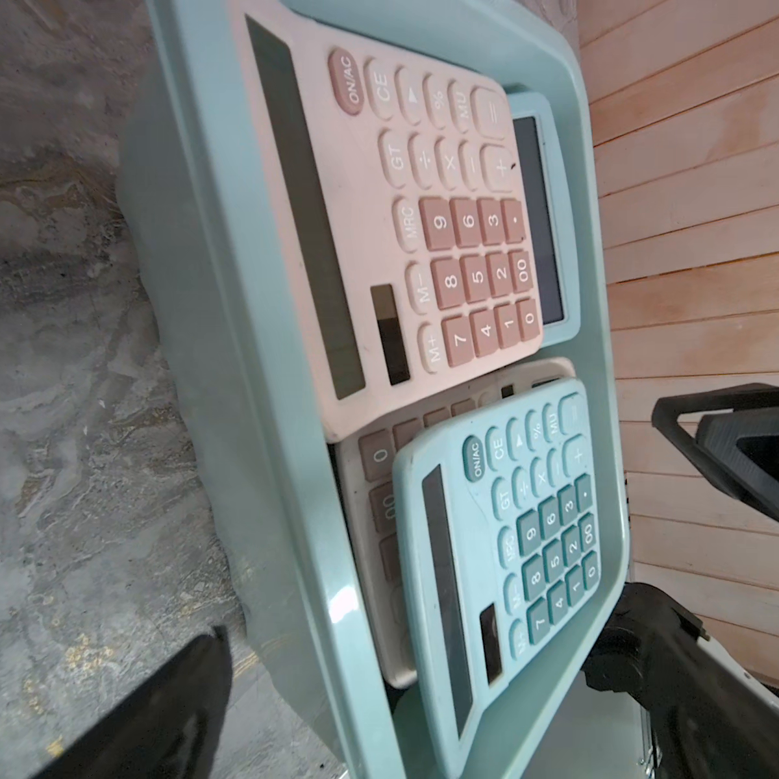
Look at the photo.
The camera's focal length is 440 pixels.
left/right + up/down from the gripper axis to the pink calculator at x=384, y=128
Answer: Move the gripper 1.8 centimeters to the left and 9.8 centimeters up.
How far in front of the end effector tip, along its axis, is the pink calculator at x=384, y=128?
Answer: Approximately 11.2 centimeters.
